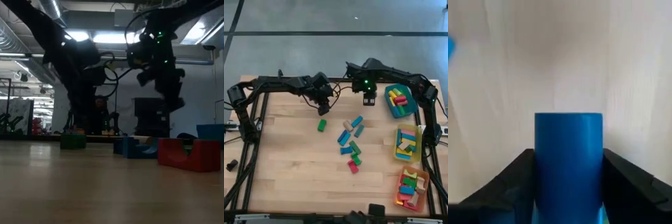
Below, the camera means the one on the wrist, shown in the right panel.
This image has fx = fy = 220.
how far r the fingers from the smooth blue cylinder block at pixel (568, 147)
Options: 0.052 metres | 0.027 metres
0.027 metres
